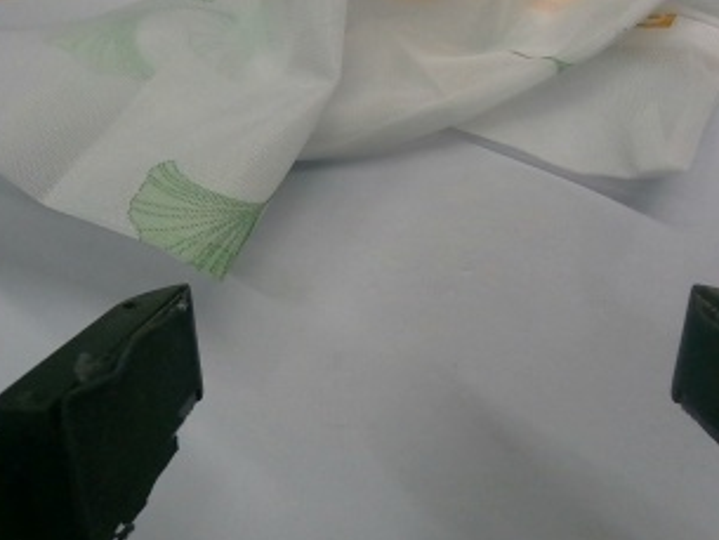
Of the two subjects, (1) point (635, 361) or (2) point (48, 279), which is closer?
(1) point (635, 361)

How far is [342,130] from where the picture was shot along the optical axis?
204 mm

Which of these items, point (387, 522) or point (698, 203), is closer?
point (387, 522)

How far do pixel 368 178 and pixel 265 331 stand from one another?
0.229ft

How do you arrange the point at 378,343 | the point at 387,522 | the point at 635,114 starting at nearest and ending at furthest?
1. the point at 387,522
2. the point at 378,343
3. the point at 635,114

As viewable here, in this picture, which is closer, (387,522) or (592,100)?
(387,522)

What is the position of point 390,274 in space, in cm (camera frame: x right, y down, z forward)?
(1.0, 0.2, 17.0)

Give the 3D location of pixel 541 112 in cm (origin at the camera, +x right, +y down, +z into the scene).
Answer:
(7.3, -6.3, 20.1)

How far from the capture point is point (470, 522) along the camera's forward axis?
130mm

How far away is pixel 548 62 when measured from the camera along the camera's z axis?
0.211m

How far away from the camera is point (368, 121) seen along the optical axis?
8.07 inches

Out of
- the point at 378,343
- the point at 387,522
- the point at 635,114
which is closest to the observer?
the point at 387,522

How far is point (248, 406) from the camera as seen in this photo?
149mm

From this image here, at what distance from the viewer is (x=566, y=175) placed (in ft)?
0.612

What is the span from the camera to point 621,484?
0.432ft

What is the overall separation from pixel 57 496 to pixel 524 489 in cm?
11.1

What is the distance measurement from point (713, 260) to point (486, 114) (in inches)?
3.85

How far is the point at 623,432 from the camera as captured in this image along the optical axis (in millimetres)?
138

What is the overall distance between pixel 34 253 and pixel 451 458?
0.514 ft

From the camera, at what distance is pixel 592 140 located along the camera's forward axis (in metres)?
0.191

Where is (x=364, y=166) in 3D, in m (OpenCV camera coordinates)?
(0.002, -0.039, 0.195)

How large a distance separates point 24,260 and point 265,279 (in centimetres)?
8.5

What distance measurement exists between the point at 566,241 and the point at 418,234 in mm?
51
